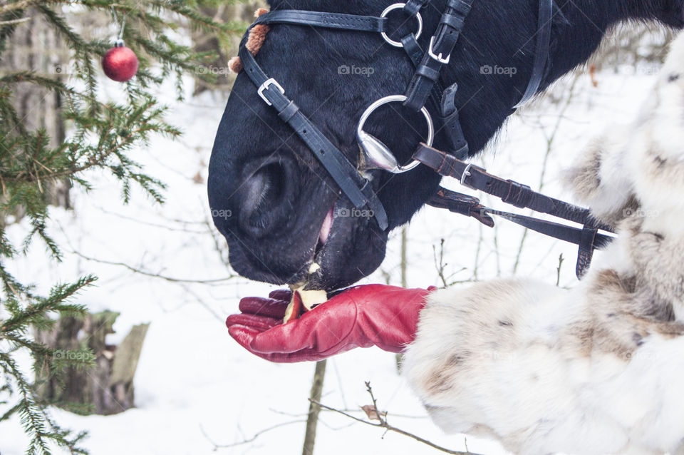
[request] How wide is the red christmas ornament seen at (120,63), so I know how far to open the claw?
[reply] The red christmas ornament seen at (120,63) has a width of 4.6 centimetres.
[request] Hey, how wide's the leather strap seen at (503,187)?
[reply] From the image, the width of the leather strap seen at (503,187) is estimated at 1.9 centimetres.
[request] Need depth of the red christmas ornament seen at (120,63) from the camera.
[reply] The z-distance from the camera to the red christmas ornament seen at (120,63) is 93.7 centimetres.
[request] What's the depth of the leather rein strap seen at (516,200) in this frame?
[reply] In camera coordinates, the leather rein strap seen at (516,200) has a depth of 84.6 centimetres.
